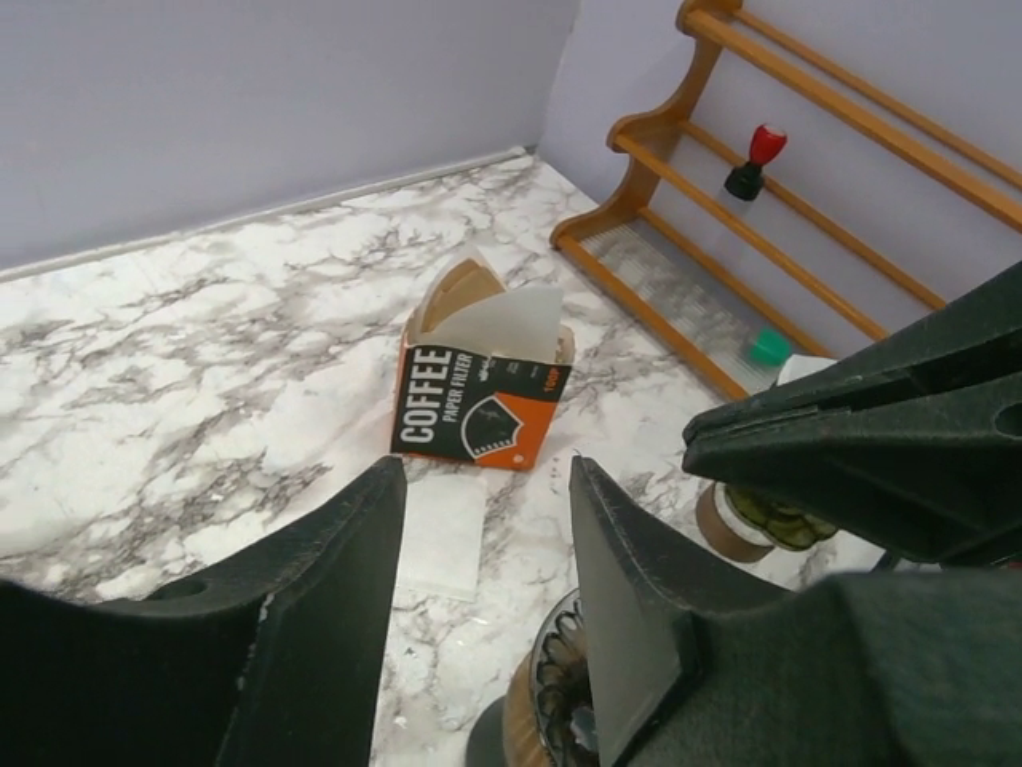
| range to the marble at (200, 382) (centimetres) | 55.9 |
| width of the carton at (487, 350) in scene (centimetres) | 13.2 |
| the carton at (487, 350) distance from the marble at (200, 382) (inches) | 10.5 |
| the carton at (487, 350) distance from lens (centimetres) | 51.0 |
